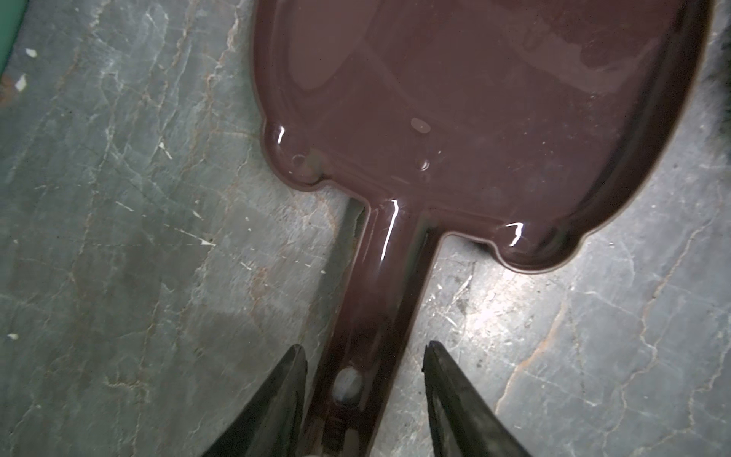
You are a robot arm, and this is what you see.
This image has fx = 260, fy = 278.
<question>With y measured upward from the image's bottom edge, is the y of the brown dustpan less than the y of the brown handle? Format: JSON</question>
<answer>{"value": "no"}</answer>
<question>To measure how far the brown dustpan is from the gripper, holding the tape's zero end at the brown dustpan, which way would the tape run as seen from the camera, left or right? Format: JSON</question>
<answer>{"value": "left"}</answer>
